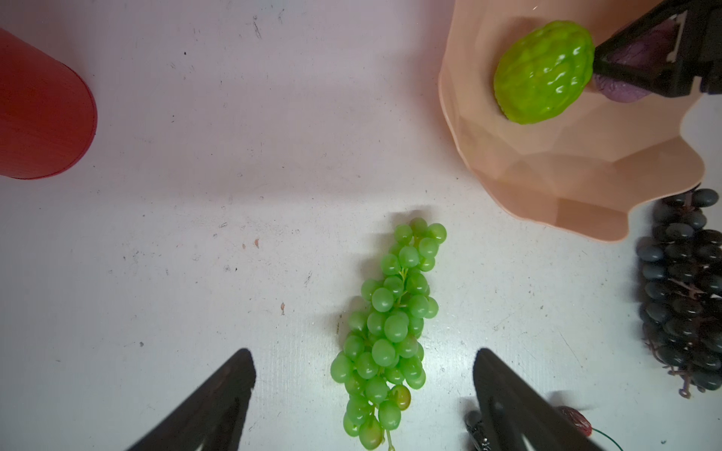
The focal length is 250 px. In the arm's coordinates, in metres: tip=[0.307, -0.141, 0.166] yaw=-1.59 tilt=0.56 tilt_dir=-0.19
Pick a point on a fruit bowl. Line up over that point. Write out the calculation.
Fruit bowl: pixel (568, 171)
Where the gripper would land: (342, 291)
Gap right in the picture ≈ 0.228 m
Gap up in the picture ≈ 0.111 m
Picture right, in the arm's axes = (cos(yaw), sin(yaw)) = (cos(-1.59), sin(-1.59)) = (-0.019, -1.000)
Picture up, in the arm's axes = (-sin(yaw), cos(yaw)) = (1.000, -0.019)
Move = gap right × picture right + gap up × picture up = 0.228 × (-0.019, -1.000) + 0.111 × (1.000, -0.019) = (0.107, -0.230) m
Target = tip + move = (0.307, -0.141) + (0.107, -0.230) = (0.414, -0.371) m
Distance to move = √(0.107² + (-0.230)²) = 0.254 m
Lined up before moving (within 0.02 m)? 0.254 ≥ 0.02, so no
